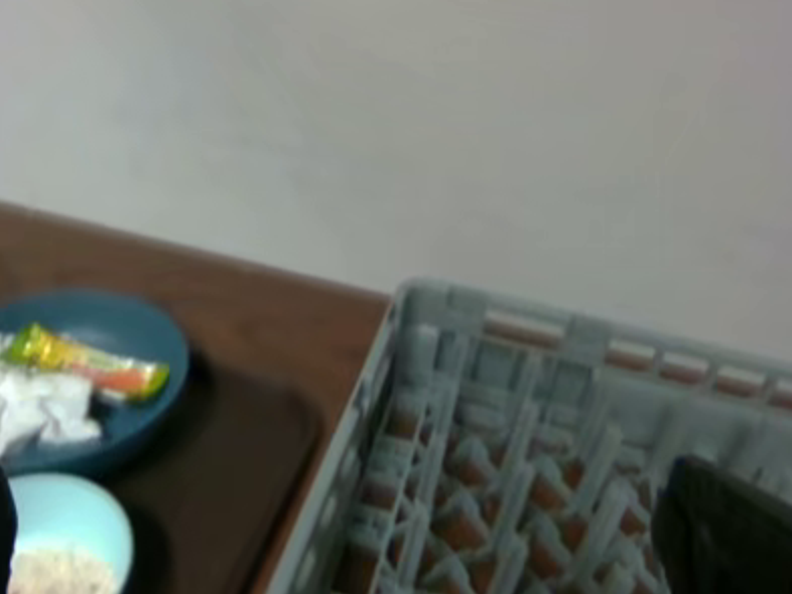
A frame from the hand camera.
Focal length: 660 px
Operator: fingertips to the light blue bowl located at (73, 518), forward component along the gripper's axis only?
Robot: 0.227 m
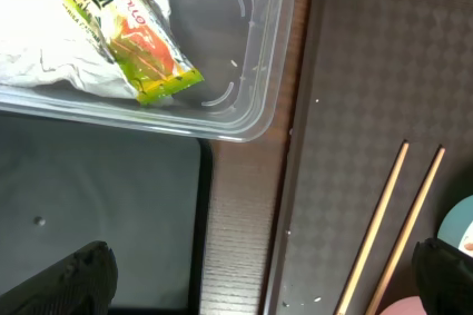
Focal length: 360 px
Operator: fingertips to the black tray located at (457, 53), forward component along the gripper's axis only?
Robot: 0.259 m
